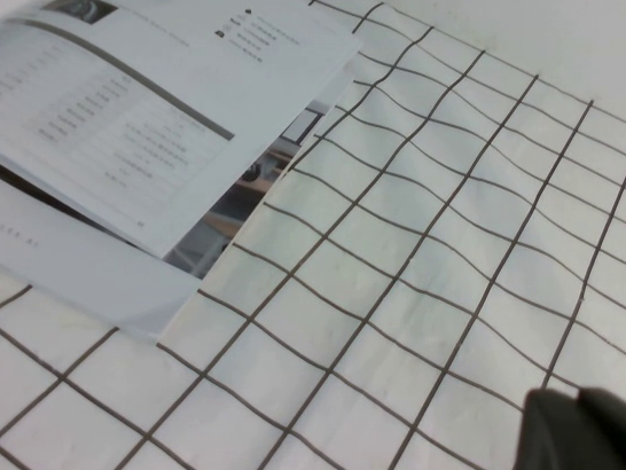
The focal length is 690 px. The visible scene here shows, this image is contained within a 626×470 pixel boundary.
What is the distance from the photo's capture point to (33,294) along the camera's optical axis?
336 mm

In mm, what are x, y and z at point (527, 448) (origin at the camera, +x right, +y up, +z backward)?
(35, -34, -113)

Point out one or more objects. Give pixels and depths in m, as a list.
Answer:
- book (127,115): 0.421 m

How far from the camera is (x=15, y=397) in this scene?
300 mm

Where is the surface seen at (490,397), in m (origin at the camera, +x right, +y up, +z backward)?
(0.090, -0.082, -0.354)

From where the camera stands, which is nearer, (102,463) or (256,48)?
(102,463)

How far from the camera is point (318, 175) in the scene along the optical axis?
0.440 meters

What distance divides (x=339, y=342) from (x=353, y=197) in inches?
4.33

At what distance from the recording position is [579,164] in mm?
510

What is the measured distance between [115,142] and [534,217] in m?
0.268

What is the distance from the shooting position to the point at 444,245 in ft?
1.381

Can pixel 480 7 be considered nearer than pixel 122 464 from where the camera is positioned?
No

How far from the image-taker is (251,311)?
0.358 m

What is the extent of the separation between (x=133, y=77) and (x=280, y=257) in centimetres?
16.0

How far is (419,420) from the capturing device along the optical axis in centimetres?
33.7

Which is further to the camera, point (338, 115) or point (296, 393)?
point (338, 115)

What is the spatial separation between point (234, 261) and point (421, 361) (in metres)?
0.113

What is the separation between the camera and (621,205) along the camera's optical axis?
0.489 m
